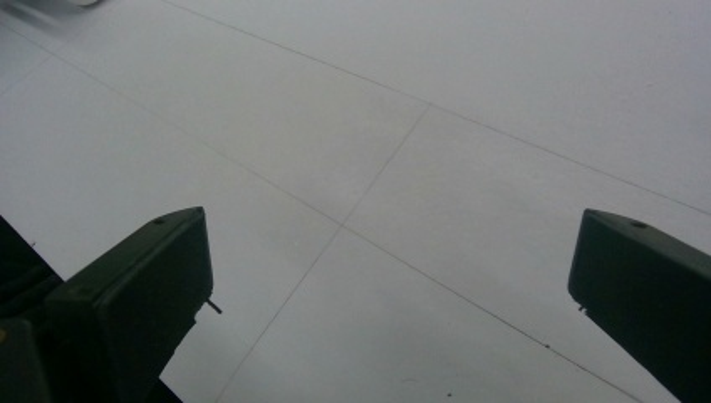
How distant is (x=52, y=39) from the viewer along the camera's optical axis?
315 millimetres

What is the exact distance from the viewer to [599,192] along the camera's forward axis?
0.596 ft

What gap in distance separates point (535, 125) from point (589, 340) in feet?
0.374

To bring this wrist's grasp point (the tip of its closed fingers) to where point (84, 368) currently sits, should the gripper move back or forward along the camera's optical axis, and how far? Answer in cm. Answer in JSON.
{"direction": "back", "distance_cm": 5.5}

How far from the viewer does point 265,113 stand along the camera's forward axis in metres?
0.240

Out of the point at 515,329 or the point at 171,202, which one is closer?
the point at 515,329

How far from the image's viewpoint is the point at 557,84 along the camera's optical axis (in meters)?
0.215

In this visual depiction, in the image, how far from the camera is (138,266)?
0.065m

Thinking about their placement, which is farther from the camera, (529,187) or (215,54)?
(215,54)

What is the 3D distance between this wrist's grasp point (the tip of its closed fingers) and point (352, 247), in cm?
7.9

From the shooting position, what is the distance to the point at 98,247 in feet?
0.698

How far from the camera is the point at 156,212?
218 mm

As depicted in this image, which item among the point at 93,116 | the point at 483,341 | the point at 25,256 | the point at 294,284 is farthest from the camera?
the point at 93,116

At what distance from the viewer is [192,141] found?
0.239m

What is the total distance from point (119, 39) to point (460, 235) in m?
0.315

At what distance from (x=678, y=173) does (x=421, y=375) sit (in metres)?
0.161

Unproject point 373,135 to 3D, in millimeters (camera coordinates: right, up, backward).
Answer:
(11, 39, -219)

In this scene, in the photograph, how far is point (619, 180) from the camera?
0.183m

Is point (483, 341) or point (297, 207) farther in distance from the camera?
point (297, 207)

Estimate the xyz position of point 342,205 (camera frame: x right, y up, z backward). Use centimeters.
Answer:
(-0.7, -0.3, -20.1)

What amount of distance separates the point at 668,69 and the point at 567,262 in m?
0.138

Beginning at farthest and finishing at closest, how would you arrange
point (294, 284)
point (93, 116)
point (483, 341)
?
1. point (93, 116)
2. point (294, 284)
3. point (483, 341)

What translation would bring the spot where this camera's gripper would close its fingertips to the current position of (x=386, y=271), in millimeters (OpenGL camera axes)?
(7, -28, -68)

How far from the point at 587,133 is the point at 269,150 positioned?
0.598 ft

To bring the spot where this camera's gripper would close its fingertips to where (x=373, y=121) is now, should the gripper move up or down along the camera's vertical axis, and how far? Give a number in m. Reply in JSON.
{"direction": "up", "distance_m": 0.055}

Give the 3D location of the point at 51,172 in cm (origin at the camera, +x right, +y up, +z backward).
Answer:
(-20.6, 2.0, -24.6)

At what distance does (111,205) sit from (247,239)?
0.097 m
